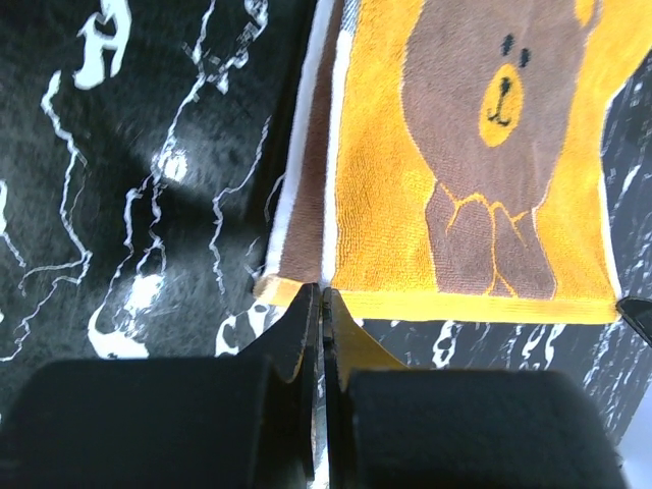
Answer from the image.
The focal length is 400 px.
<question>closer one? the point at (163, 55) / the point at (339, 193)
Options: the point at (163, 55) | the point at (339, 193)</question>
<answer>the point at (163, 55)</answer>
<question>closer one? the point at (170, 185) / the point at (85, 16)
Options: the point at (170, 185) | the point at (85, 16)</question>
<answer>the point at (85, 16)</answer>
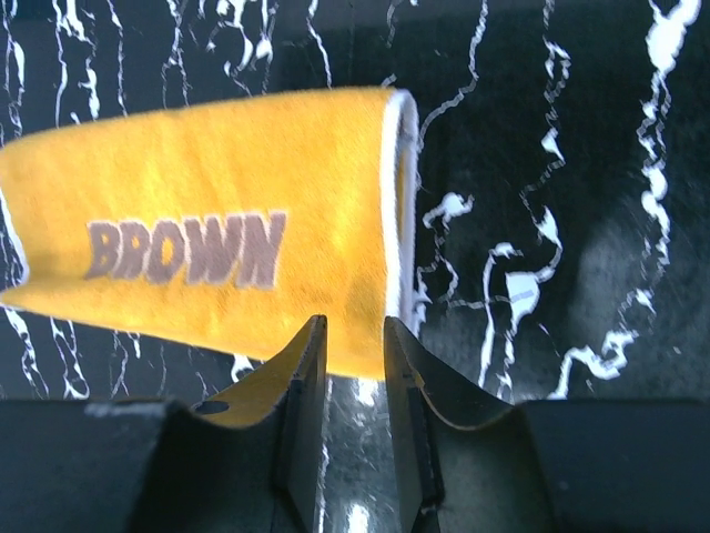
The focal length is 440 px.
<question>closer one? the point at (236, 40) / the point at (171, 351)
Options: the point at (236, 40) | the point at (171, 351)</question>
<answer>the point at (236, 40)</answer>
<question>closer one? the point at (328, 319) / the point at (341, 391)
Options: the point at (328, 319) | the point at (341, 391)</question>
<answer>the point at (328, 319)</answer>
